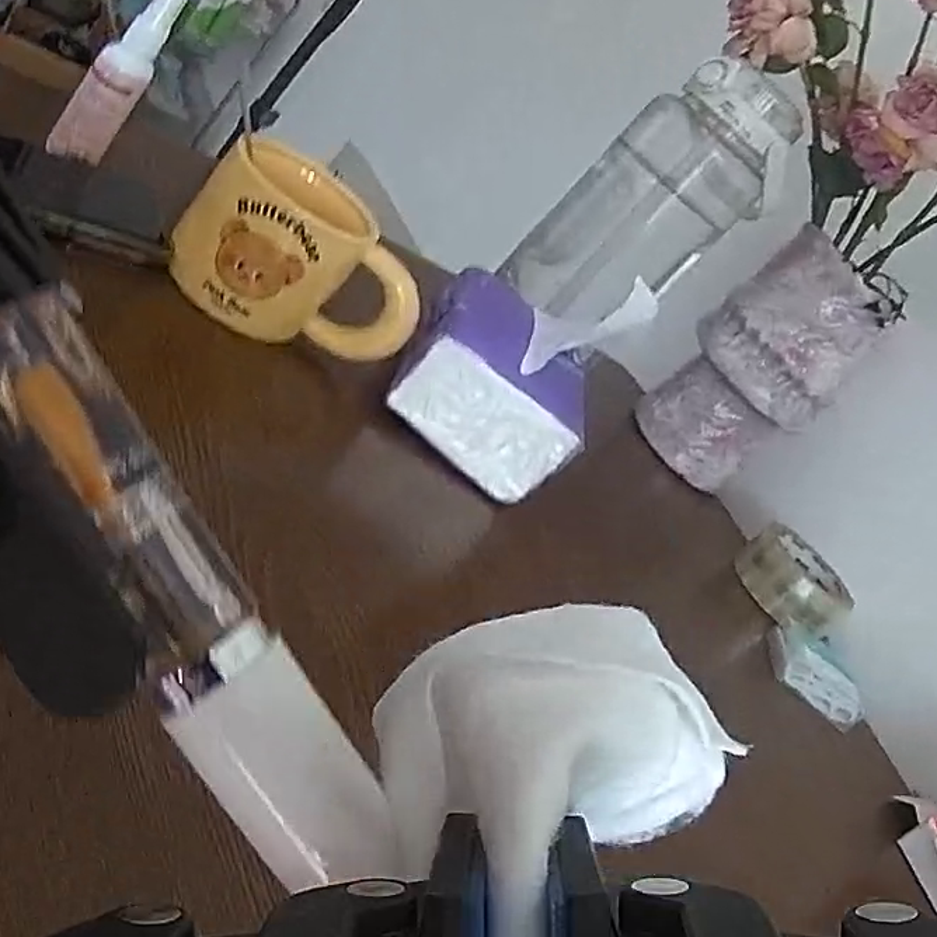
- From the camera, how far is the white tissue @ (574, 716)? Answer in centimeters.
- About 14.4 centimeters.
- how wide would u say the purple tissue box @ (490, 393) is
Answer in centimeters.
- About 10.7 centimeters.
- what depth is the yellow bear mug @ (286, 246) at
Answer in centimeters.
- About 50.2 centimeters.
